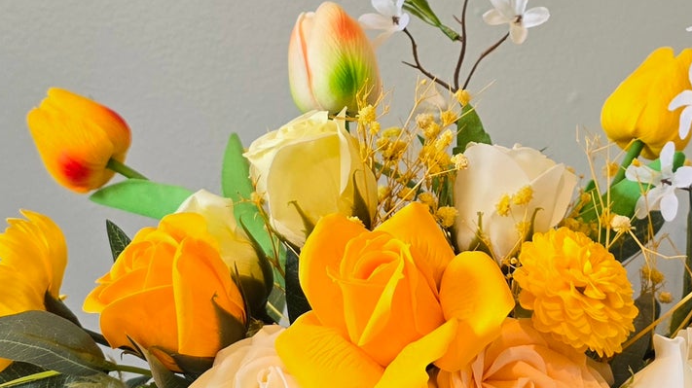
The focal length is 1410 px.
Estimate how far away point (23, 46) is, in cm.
82.1
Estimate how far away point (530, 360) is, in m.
0.551
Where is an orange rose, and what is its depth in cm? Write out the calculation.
Position in the image: (389, 307)
Endpoints: (277, 350), (498, 266)
Span in pixels = √((498 - 277)² + (350 - 266)²) = 236 px
Actual span ≈ 8.8 cm
Distance = focal length × actual span / span in pixels = 1410 × 8.8 / 236 = 52.6 cm
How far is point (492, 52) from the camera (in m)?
0.776
